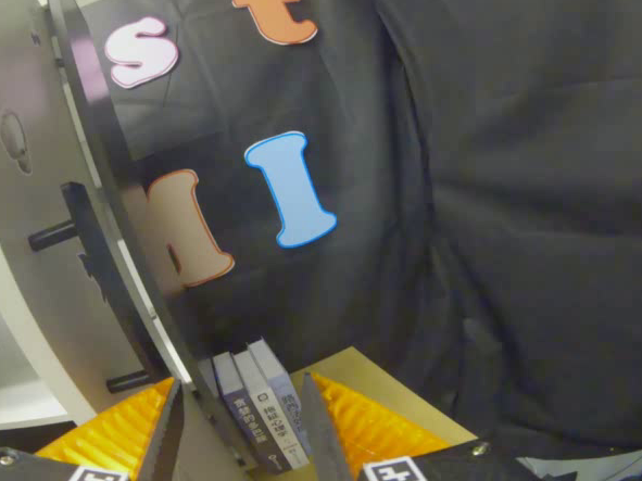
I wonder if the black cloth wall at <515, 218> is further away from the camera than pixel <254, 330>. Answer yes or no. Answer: No
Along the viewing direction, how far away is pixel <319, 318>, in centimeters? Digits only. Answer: 91
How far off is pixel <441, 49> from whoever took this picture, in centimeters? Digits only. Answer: 68
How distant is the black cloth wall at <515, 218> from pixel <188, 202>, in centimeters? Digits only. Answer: 75
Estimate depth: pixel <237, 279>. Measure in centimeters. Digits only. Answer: 82
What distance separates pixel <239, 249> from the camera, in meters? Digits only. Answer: 0.82
